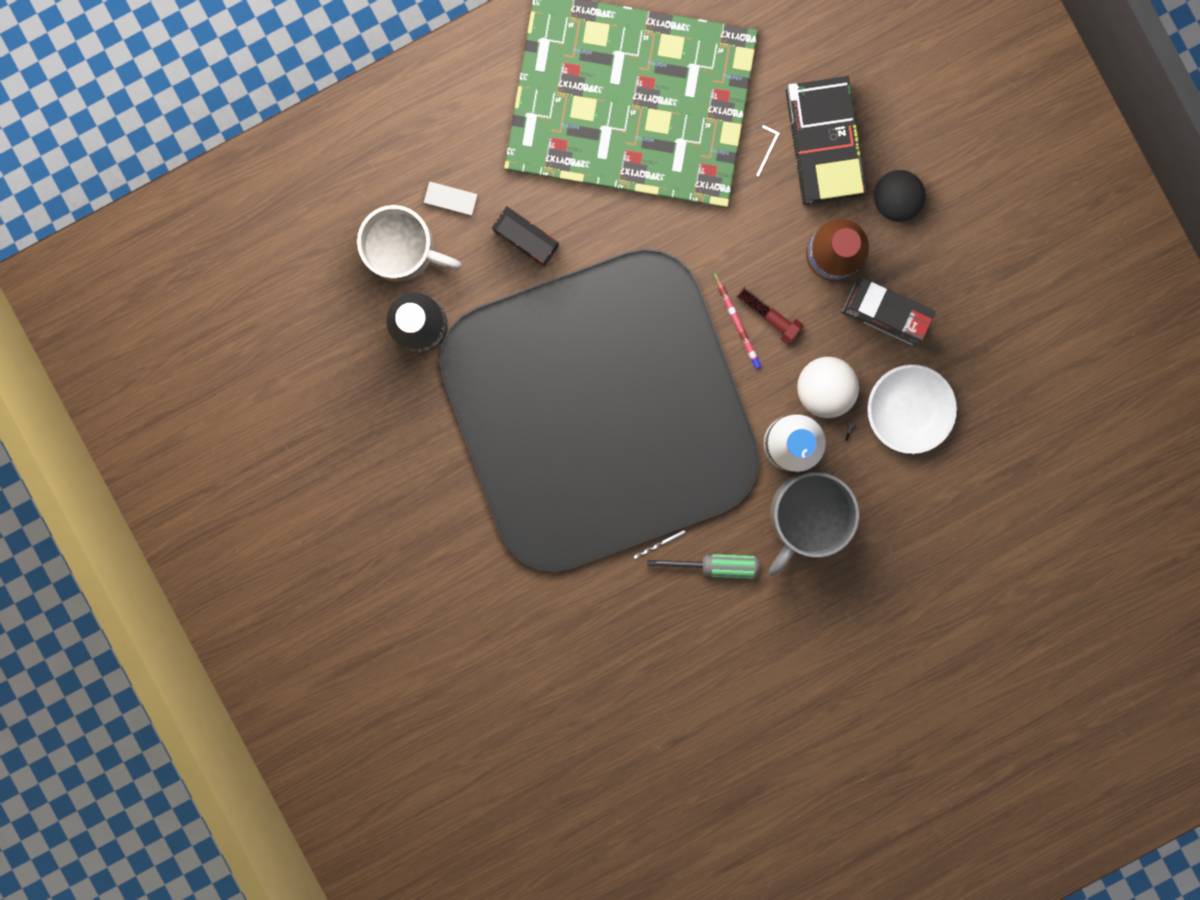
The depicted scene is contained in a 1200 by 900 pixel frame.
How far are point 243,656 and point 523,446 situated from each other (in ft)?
1.260

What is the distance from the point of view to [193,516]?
431.9 cm

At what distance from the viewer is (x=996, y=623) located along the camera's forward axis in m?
4.319

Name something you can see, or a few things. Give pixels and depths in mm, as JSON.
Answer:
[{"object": "tray", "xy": [599, 409], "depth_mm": 4316}, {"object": "bottle", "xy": [837, 250], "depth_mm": 4088}]

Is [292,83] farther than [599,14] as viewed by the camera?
Yes

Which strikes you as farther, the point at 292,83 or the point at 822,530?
the point at 292,83

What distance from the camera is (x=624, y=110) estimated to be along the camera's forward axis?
4.295m

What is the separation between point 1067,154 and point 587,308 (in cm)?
55.3

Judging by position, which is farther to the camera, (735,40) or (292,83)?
(292,83)

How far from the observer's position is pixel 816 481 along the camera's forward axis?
14.157 feet

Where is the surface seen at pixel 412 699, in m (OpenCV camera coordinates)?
(-0.206, 0.274, 4.319)

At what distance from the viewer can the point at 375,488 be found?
14.170 ft

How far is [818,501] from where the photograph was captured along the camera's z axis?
4.315m

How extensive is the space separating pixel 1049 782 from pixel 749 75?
841mm

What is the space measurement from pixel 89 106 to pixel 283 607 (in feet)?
2.952

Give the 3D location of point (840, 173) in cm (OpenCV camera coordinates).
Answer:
(25.9, -29.8, 424.5)

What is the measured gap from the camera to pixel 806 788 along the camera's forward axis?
4.319 m

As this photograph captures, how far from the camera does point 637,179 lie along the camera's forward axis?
169.09 inches
